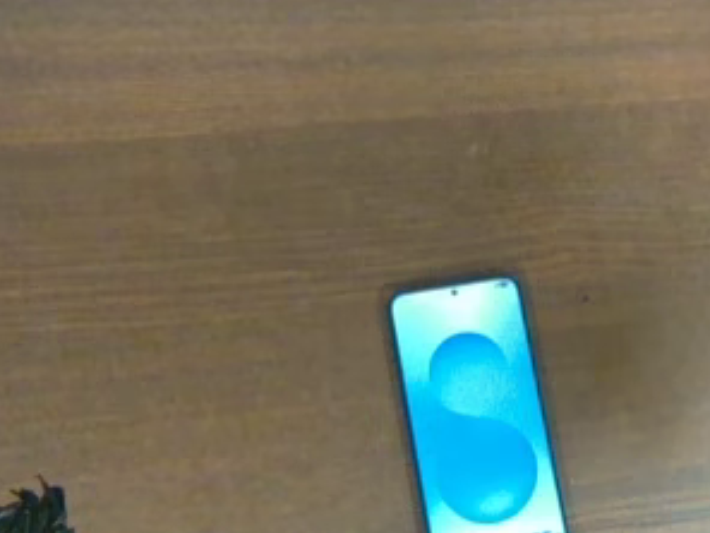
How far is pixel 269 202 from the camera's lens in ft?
1.459

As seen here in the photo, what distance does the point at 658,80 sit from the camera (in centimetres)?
47.4

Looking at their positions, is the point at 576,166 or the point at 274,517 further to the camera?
the point at 576,166

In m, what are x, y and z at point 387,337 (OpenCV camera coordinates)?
(0.019, 0.039, 0.434)

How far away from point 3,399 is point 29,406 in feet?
0.044

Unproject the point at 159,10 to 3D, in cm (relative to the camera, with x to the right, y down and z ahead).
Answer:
(-11.1, -14.6, 46.2)

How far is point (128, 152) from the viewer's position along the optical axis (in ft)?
1.461

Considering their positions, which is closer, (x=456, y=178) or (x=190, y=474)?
(x=190, y=474)

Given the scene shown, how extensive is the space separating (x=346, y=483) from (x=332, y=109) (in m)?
0.211

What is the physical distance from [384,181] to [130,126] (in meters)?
0.144

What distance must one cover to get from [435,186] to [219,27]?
15.5cm

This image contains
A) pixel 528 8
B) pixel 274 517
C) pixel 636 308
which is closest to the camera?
pixel 274 517

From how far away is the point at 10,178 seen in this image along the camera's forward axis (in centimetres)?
43.9

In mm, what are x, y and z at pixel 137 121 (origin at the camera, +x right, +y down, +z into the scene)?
(-119, -80, 449)

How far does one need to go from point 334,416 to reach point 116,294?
0.133 m

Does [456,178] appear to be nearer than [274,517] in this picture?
No

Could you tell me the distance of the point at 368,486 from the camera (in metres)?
0.417

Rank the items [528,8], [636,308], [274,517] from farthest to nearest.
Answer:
[528,8]
[636,308]
[274,517]

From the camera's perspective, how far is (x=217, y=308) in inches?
16.99

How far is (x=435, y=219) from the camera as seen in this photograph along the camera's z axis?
1.471 ft

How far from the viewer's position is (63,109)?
1.469 ft

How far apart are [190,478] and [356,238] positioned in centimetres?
15.5

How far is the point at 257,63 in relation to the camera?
460 millimetres
